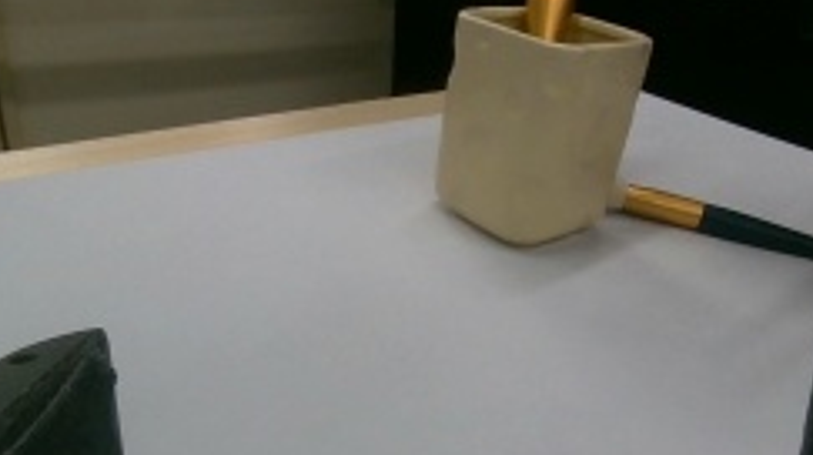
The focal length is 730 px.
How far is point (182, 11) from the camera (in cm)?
152.8
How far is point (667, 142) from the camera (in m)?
0.569
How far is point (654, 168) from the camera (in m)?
0.520
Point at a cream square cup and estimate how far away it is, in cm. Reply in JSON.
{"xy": [536, 108], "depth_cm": 35.1}
